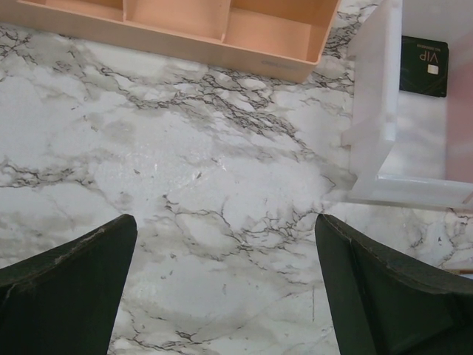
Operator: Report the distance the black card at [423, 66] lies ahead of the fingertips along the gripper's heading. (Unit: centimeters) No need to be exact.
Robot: I'd say 21 cm.
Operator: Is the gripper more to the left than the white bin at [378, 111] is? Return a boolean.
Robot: True
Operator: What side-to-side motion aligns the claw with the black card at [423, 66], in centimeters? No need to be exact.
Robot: 19 cm to the right or so.
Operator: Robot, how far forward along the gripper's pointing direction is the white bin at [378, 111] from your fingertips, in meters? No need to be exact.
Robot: Roughly 0.11 m.
